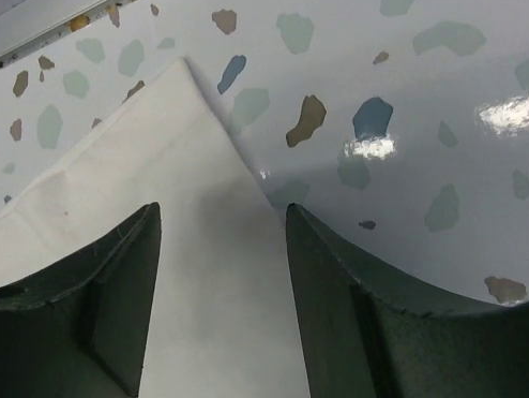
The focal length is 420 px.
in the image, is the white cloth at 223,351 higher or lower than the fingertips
lower

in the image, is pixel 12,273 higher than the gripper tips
no

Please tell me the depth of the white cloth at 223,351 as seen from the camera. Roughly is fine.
approx. 17 cm

